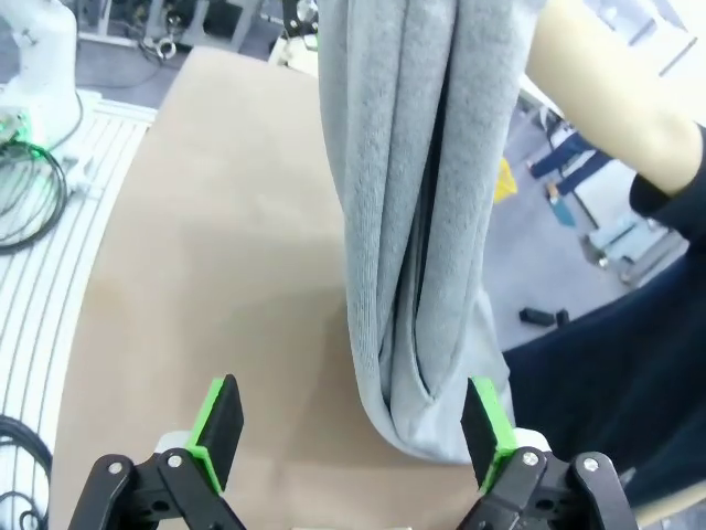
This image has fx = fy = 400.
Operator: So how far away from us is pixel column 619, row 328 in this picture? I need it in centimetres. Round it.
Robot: About 45 centimetres
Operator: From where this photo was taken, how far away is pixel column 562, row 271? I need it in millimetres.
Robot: About 2622 millimetres
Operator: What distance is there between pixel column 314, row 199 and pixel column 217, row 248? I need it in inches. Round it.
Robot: About 7 inches
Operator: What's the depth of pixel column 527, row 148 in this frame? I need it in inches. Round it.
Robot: About 139 inches
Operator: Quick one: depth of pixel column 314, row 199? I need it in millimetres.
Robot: About 603 millimetres
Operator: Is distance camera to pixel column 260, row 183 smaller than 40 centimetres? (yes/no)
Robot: No
